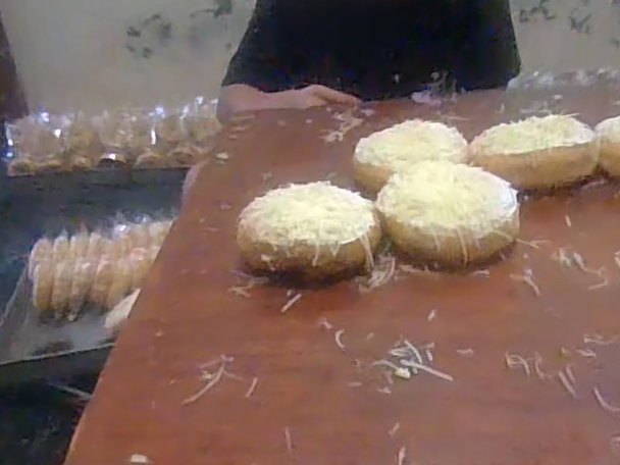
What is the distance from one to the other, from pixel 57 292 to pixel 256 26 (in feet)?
2.10

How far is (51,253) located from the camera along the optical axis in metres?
1.33

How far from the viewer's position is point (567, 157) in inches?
19.96

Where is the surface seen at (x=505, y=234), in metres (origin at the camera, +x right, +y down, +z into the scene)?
(0.132, 0.001, 0.429)

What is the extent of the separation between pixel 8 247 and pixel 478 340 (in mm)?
1965

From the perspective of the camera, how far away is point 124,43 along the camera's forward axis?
7.107 ft

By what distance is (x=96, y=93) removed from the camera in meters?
2.21

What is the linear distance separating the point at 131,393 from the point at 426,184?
250 mm

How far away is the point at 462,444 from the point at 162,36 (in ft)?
6.93

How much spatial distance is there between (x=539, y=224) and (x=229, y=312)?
240mm

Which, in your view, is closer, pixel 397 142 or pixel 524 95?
pixel 397 142

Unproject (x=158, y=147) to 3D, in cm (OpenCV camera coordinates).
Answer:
(-48.5, -27.2, 202.4)

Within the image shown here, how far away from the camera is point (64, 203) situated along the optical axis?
2.04m

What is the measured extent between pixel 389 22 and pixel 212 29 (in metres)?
1.19

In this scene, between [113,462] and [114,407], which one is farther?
[114,407]

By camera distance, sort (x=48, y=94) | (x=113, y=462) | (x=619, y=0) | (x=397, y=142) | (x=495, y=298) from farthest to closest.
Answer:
(x=48, y=94)
(x=619, y=0)
(x=397, y=142)
(x=495, y=298)
(x=113, y=462)

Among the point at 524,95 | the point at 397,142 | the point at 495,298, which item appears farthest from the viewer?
the point at 524,95

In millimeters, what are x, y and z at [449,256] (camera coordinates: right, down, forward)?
(92, 16, 420)

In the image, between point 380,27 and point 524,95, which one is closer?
point 524,95

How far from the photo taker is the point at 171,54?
2.20 metres

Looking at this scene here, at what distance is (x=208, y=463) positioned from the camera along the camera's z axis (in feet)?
1.00

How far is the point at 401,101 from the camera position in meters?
0.75

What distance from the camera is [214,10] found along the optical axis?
2167 millimetres
